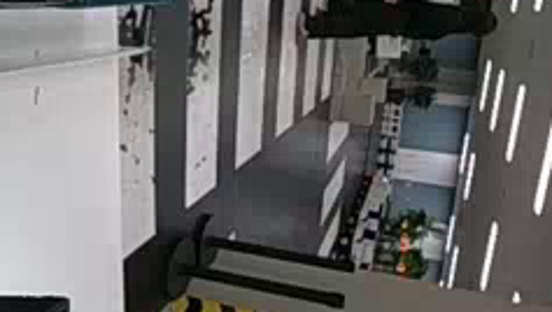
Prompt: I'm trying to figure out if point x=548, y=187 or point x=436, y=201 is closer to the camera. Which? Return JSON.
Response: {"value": "point x=548, y=187"}

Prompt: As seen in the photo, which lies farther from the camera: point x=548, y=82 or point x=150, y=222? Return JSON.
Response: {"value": "point x=548, y=82"}

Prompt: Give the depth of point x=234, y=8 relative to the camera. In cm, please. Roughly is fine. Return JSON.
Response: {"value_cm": 293}

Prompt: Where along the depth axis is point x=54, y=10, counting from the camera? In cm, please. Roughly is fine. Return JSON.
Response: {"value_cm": 49}

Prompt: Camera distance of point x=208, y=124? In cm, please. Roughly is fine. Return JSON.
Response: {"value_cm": 283}

